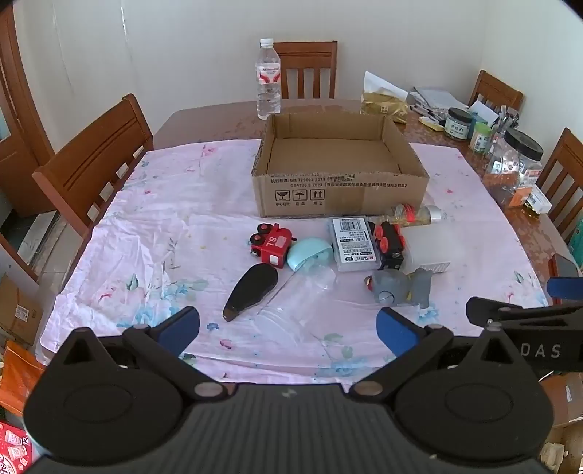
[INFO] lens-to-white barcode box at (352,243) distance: 0.341 m.
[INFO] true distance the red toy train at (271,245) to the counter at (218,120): 0.508 m.
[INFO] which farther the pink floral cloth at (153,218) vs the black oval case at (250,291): The pink floral cloth.
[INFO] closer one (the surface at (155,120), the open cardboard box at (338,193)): The open cardboard box at (338,193).
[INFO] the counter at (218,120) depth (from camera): 0.670 m.
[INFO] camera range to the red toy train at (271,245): 0.333 m.
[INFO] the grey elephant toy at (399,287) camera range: 0.269 m.
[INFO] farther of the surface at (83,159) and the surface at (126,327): The surface at (83,159).
